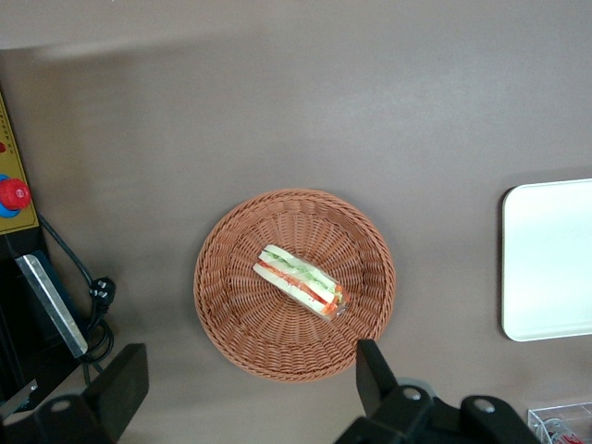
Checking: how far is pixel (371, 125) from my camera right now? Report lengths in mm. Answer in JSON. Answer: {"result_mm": 546}
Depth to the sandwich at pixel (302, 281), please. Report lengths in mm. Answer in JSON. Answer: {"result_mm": 472}
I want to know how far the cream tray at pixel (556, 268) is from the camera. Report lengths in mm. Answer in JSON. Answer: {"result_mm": 593}
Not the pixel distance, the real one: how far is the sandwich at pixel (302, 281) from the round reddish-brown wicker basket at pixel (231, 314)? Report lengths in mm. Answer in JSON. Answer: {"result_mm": 156}
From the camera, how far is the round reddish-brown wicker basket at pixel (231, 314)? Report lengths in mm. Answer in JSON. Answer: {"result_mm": 561}
